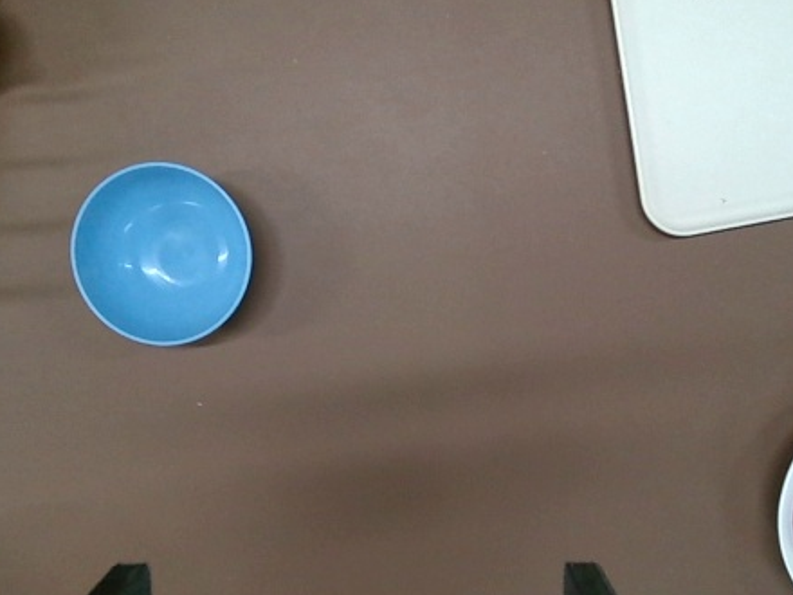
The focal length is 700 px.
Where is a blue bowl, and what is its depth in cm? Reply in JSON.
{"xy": [159, 242], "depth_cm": 55.0}
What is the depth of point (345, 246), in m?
0.558
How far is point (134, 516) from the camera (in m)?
0.584
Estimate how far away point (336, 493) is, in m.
0.576
